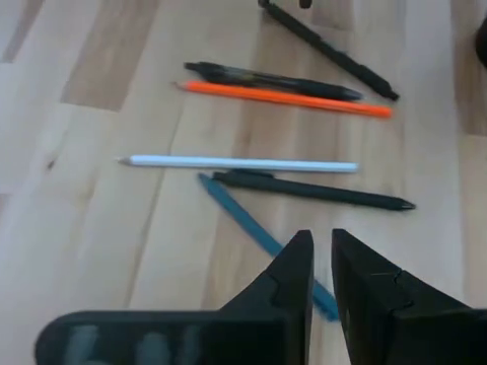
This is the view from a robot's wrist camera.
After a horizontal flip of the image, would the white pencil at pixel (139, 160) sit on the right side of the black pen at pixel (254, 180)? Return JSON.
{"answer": "yes"}
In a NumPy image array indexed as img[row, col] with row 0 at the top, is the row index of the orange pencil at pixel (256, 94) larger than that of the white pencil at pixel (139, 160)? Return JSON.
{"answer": "no"}
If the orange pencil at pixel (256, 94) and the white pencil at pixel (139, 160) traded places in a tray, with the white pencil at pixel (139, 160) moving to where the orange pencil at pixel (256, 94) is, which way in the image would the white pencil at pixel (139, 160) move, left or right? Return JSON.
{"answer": "right"}
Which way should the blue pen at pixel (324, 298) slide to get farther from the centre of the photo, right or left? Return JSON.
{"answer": "right"}
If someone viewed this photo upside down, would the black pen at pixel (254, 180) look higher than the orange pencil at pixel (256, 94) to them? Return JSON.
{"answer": "yes"}
